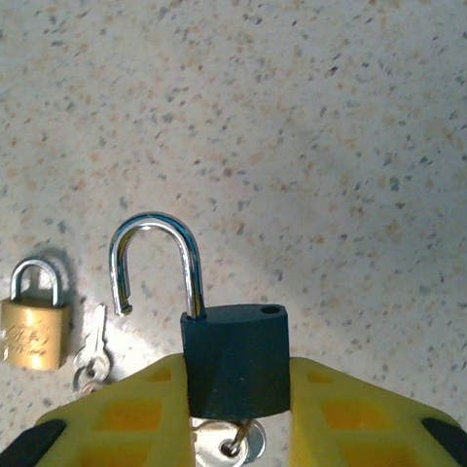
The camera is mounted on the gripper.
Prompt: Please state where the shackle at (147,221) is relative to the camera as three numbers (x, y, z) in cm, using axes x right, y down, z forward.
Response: -2.0, -0.4, 8.7

